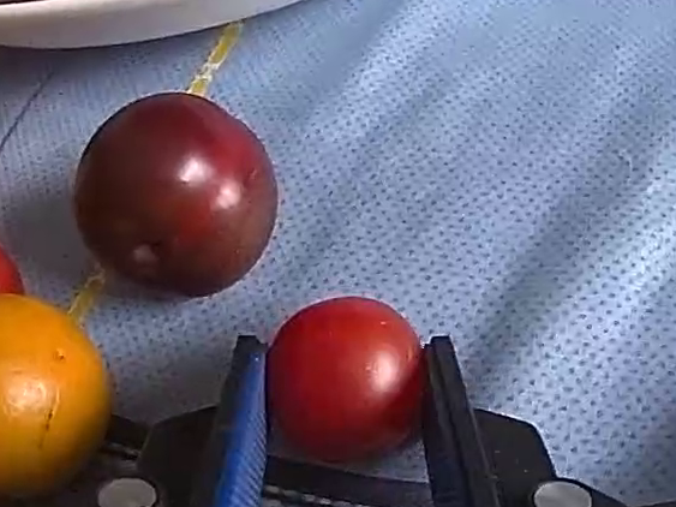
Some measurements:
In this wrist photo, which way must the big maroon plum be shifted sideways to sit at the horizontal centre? right
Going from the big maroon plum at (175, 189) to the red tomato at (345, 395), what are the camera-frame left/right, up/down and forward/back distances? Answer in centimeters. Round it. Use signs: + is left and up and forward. (-3, -3, -2)
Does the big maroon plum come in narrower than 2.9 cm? nope
